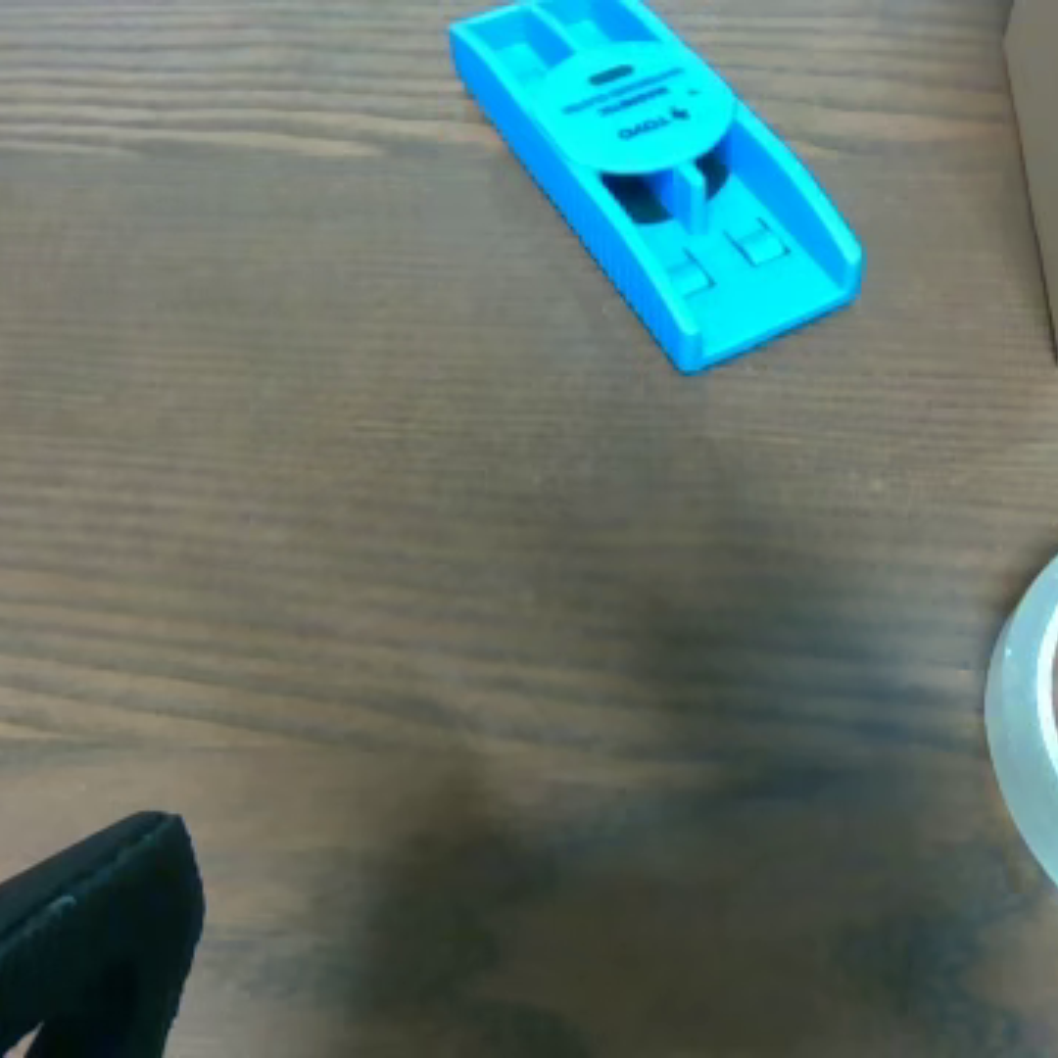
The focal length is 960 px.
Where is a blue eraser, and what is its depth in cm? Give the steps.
Pixel: (700, 216)
Edge pixels: (572, 223), (736, 99)
Apparent size = sqrt((736 - 572)**2 + (223 - 99)**2) = 206 px
Actual size ~ 5.3 cm
Depth = focal length * actual size / apparent size = 960 * 5.3 / 206 = 24.7 cm
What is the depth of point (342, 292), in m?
0.25
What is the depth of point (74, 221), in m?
0.27
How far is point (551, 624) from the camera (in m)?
0.20
